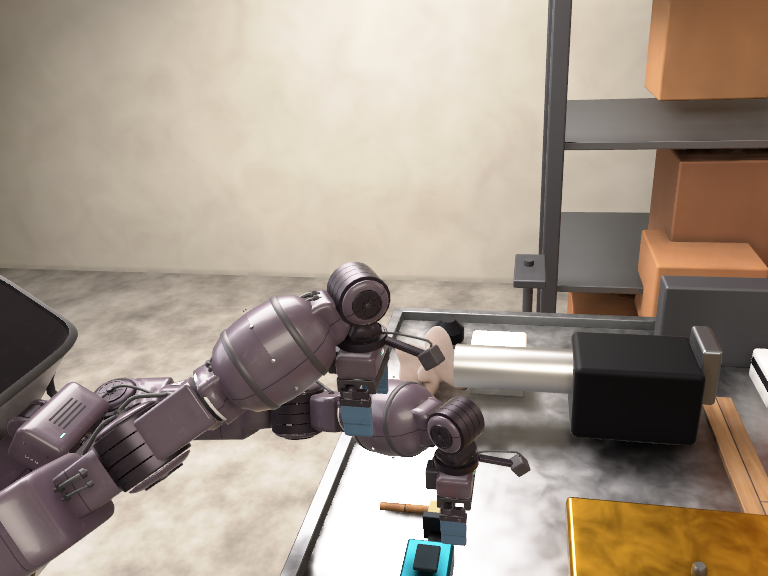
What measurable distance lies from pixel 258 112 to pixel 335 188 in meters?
0.680

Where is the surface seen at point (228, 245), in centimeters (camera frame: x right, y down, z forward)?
(-109.1, -29.8, 472.3)

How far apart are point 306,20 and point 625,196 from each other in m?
2.170

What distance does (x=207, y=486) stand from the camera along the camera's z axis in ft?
8.992

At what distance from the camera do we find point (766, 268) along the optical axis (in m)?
2.212

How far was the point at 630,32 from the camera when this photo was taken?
366.8cm

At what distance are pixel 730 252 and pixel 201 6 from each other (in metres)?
3.296

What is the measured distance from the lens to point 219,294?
451.2 cm

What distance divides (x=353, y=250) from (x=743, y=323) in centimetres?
310.6

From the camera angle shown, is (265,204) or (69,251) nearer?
(265,204)

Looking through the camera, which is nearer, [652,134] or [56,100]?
[652,134]

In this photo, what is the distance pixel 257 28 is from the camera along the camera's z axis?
406.6cm

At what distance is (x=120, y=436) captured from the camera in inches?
32.99

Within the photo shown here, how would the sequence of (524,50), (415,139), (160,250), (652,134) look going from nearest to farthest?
(652,134) < (524,50) < (415,139) < (160,250)

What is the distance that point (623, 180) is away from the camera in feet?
13.110

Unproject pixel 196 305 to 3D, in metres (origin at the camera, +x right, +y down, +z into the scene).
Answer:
(-1.218, 0.114, 4.371)

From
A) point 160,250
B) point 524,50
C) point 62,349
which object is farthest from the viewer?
point 160,250

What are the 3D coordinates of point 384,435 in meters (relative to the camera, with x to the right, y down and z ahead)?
(0.001, 0.231, 1.055)

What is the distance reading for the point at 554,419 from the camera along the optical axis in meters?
1.553

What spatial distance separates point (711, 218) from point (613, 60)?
5.502 ft

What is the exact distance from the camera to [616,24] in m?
3.665

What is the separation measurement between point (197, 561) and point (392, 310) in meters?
2.072

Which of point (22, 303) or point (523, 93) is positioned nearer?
point (22, 303)
